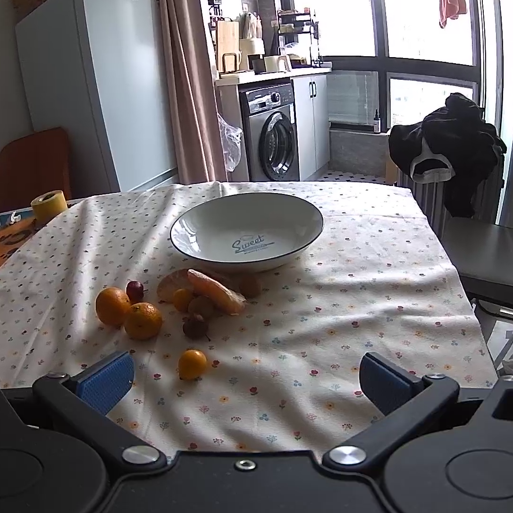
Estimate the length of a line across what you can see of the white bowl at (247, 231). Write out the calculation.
Real span ≈ 19.7 cm
Edges: (171, 238), (323, 226)
Apparent span = sqrt((323 - 171)^2 + (238 - 226)^2) = 152 px
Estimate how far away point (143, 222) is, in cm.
59.1
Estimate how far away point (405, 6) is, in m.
1.91
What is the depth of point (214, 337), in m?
0.34
